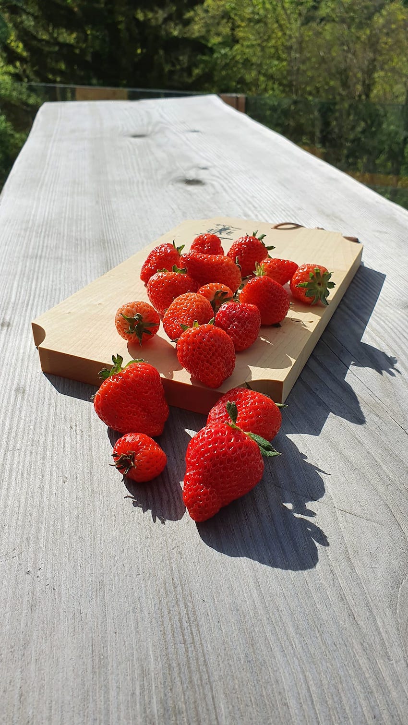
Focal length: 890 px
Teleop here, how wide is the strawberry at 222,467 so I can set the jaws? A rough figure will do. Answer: About 4 cm.
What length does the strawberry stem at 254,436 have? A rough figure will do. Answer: About 3 cm.
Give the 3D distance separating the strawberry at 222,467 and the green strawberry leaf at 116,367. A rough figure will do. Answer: About 9 cm.
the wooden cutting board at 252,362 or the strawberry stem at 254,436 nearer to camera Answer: The strawberry stem.
